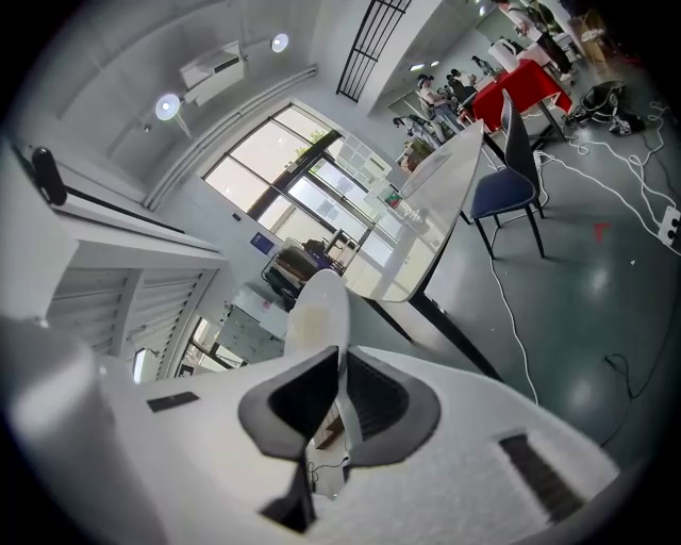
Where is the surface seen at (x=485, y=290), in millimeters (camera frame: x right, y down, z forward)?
(908, 133, 826)

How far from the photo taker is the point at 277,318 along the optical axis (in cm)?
287.8

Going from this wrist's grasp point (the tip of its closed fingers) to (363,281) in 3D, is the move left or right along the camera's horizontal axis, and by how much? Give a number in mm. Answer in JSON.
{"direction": "right", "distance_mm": 92}

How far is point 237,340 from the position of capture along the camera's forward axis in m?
2.739

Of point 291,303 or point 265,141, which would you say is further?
point 265,141

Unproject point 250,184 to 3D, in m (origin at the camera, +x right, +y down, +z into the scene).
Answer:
(-2.326, -2.130, 3.472)

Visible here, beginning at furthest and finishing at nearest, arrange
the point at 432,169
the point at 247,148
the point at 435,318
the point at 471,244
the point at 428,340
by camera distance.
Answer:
1. the point at 247,148
2. the point at 471,244
3. the point at 428,340
4. the point at 432,169
5. the point at 435,318

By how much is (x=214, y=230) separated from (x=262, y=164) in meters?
2.104

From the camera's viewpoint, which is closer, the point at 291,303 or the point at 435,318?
the point at 435,318

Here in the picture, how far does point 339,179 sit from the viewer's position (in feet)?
13.508

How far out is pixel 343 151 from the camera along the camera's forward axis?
3254 mm

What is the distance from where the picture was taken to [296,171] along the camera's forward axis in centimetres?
377.3

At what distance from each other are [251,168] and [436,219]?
472.5cm

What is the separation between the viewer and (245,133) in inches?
129.91

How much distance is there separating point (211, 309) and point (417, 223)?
4.160m

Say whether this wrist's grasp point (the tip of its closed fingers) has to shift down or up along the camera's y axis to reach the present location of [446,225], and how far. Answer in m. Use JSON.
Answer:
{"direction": "up", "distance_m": 0.176}

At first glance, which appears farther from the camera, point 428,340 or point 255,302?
point 255,302

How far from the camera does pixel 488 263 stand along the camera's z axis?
89.9cm

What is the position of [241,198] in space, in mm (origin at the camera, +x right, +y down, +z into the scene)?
(-2506, -1739, 3400)

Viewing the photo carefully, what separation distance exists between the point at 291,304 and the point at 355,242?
86.32 inches

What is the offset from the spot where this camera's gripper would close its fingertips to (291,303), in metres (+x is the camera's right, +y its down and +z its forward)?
(-1.017, 0.632, 2.954)

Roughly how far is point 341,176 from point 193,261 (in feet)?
13.054

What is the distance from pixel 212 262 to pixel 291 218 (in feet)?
6.652

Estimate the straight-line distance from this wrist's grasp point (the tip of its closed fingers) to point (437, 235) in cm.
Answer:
43.1

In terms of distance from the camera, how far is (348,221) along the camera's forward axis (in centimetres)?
414.6

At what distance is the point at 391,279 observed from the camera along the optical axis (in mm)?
488

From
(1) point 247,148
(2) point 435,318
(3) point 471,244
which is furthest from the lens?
(1) point 247,148
